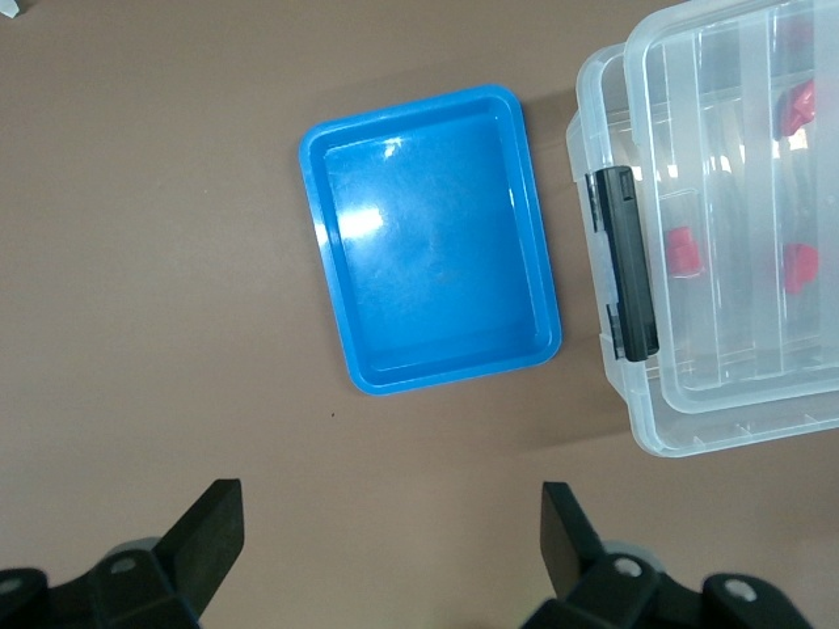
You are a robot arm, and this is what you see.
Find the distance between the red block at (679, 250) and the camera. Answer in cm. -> Around 61.6 cm.
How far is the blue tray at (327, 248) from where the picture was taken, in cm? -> Close to 61.2 cm.
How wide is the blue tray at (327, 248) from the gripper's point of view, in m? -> 0.266 m wide.
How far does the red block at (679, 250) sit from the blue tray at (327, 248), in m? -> Looks like 0.428 m.
